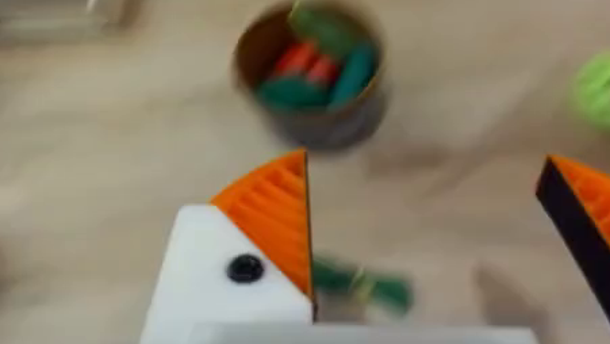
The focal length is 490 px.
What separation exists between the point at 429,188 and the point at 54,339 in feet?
1.243

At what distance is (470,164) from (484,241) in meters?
0.076

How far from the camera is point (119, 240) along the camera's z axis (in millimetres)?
496

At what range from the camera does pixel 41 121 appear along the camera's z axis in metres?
0.572

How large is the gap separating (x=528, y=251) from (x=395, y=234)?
4.46 inches

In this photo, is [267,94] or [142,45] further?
[142,45]

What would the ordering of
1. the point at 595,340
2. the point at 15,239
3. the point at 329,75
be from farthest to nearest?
1. the point at 15,239
2. the point at 329,75
3. the point at 595,340

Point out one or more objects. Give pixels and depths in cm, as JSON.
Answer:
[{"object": "vegetable", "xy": [363, 286], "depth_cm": 43.7}]

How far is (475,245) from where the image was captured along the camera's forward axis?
17.16 inches

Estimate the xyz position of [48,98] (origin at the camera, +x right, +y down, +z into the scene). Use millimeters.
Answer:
(-304, -88, 584)

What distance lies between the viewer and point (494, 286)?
420 millimetres

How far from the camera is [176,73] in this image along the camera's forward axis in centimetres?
57.0

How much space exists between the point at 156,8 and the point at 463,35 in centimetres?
37.8

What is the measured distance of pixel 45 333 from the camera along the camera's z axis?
475 mm

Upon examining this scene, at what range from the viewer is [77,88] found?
583 mm

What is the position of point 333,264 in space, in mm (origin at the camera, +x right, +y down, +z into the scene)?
(26, 84, 449)

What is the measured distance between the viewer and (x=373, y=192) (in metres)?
0.471

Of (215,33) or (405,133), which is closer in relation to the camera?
(405,133)
